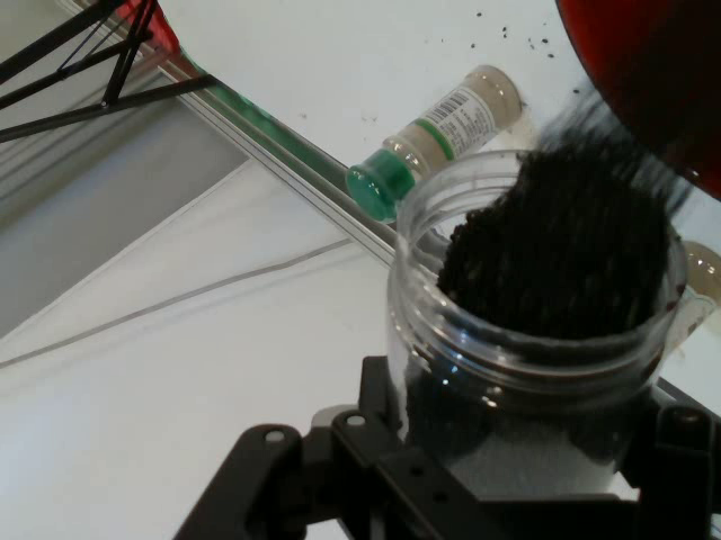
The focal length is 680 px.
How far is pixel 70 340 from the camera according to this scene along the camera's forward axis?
0.922 m

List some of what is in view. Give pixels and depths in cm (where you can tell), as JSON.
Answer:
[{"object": "jar", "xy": [530, 338]}, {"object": "red bowl", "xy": [653, 79], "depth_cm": 23.3}]

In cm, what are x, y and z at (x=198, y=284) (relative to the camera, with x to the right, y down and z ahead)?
(-22.1, 1.9, 93.4)

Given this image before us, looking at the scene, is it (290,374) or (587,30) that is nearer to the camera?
(587,30)

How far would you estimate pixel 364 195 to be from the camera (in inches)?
14.44

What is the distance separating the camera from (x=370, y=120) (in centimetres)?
57.0

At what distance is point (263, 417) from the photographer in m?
0.775

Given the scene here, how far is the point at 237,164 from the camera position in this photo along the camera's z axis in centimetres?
107.4

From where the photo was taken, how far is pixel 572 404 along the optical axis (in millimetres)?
141

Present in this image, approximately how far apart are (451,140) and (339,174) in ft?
1.705

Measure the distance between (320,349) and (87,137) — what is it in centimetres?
62.4

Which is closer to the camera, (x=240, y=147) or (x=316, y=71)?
(x=316, y=71)

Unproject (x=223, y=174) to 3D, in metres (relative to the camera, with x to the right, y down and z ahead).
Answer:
(-0.214, -0.150, 1.068)

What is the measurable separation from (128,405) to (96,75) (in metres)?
0.636

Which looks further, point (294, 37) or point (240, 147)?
point (240, 147)

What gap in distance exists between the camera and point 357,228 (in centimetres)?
84.0

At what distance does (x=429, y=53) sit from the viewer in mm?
429

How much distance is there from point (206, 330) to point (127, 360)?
0.351 ft
